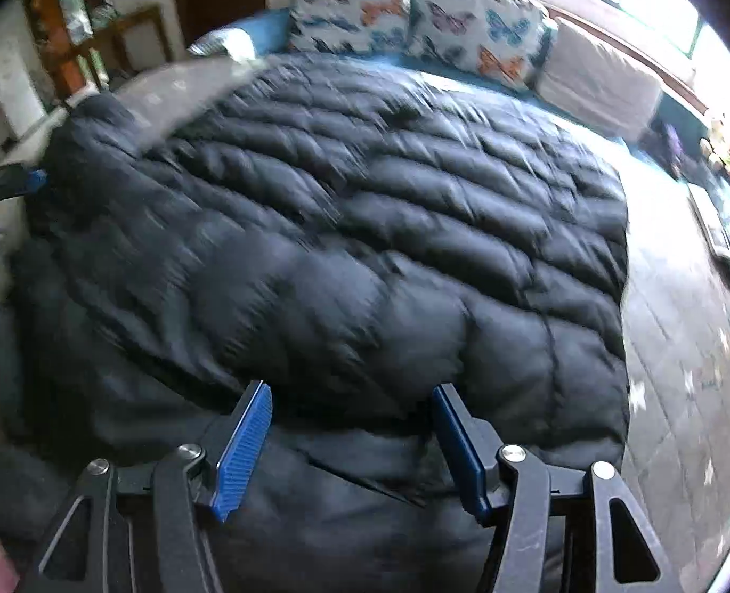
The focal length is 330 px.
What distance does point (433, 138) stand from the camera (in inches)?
9.23

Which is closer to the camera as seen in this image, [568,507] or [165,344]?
[568,507]

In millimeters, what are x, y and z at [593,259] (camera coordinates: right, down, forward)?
(149, -24, 173)

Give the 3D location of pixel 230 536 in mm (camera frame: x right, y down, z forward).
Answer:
(-51, 94, 93)

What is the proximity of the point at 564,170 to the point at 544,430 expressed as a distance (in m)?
0.214

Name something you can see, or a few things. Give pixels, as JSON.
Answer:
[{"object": "grey bedcover", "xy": [689, 337]}]

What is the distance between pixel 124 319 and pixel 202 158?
0.440ft

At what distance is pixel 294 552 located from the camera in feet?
0.308

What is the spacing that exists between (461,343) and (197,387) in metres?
0.116

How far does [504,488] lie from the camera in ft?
0.217

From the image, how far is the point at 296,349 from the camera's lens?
132 mm

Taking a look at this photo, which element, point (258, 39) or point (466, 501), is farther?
point (258, 39)

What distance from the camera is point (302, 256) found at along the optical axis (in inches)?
6.25

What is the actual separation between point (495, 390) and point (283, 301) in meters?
0.100

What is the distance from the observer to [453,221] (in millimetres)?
183

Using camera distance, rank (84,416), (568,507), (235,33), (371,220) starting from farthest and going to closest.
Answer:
(235,33) > (371,220) > (84,416) > (568,507)

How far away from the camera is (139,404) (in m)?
0.116

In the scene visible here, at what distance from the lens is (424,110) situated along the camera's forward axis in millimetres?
261
